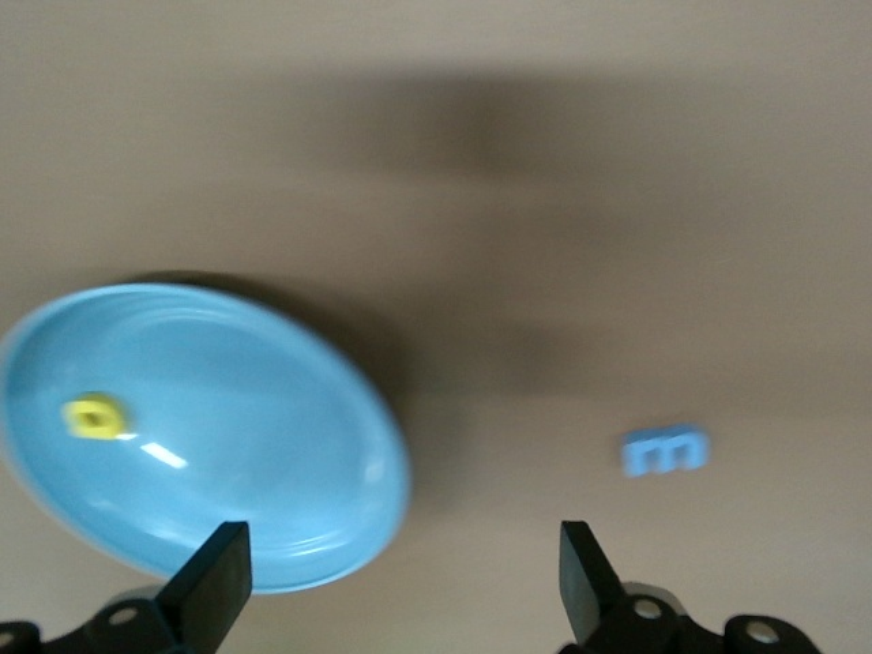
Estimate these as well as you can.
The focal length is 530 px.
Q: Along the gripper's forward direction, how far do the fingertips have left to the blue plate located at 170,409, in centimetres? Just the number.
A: 10.4
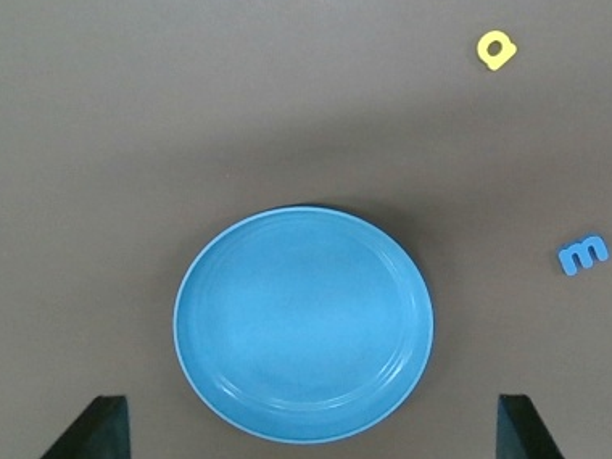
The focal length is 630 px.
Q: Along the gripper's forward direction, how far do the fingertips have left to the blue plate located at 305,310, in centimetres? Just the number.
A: 32.4
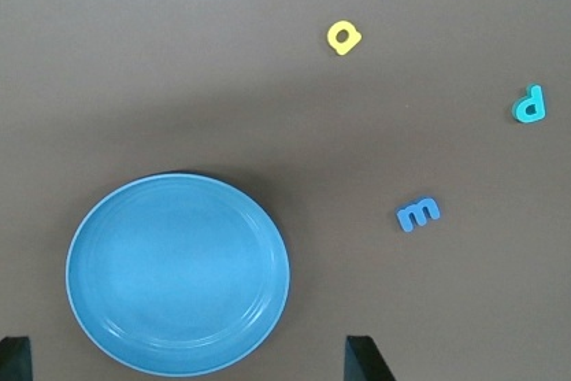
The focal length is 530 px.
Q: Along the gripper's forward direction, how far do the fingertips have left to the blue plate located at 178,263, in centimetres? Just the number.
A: 31.8
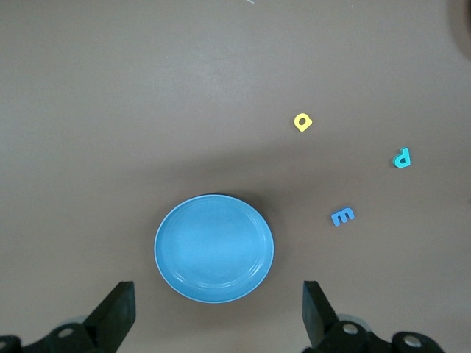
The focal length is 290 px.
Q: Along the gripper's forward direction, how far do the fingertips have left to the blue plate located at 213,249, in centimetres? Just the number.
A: 32.1
